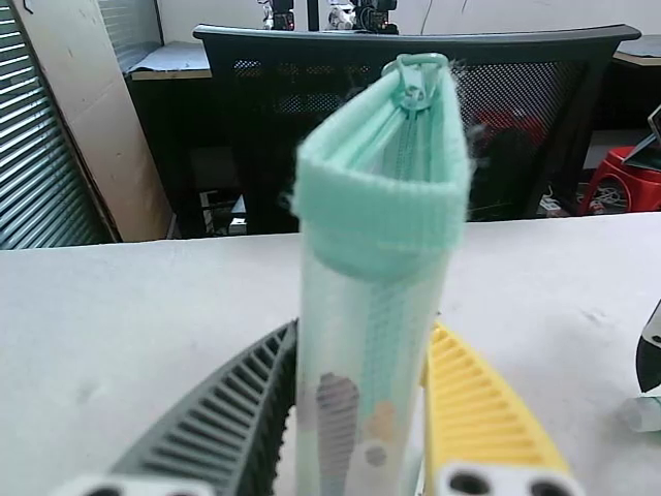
[request] Assess if the spot at [220, 408] is at a larger distance from the camera than the spot at [155, 106]. (yes/no)
[reply] no
[request] the depth at the spot at [2, 181]?
[reply] about 28.6 inches
[request] Does the spot at [10, 132] lie beyond 60 inches of the camera? (yes/no)
[reply] no
[request] The spot at [155, 106] from the spot at [252, 47], distance?
[reply] about 39.1 inches
[request] How far is the spot at [10, 132] away from the spot at [2, 181]?
[reply] about 3.3 inches
[request] Has the spot at [66, 266] got more than 40 inches of space between it and the camera? (yes/no)
[reply] no
[request] Work out how far the spot at [450, 37] is from the camera's viewpoint.
[reply] about 17.7 inches
[request] Distance between the spot at [220, 408] and the spot at [450, 37] please
[reply] about 17.5 inches
